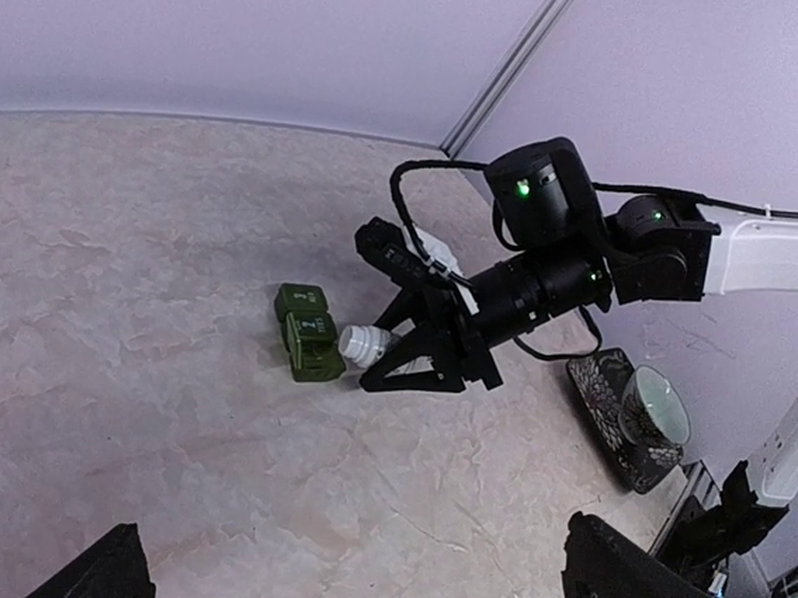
Looking at the gripper, is the white bottle at 363,343 off to its left or its right? Answer: right
I need the approach-axis distance from the fingertips to the white bottle at 363,343. Answer in inches. No need to be exact. Just the number. Answer: 10
Along the viewing direction, how far away is the green block at 294,296? Answer in inches. No need to be exact. Just the number. Answer: 16
